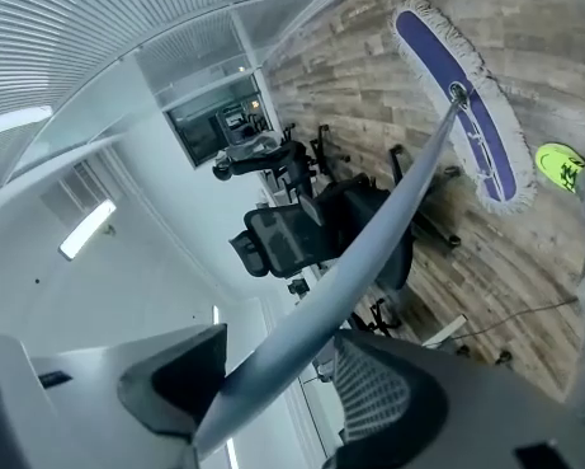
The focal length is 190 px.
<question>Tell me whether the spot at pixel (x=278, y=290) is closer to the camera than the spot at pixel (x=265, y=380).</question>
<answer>No</answer>
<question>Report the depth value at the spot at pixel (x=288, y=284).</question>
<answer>5.7 meters or so.</answer>
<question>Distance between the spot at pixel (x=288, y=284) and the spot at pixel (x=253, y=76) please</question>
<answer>5.3 meters</answer>
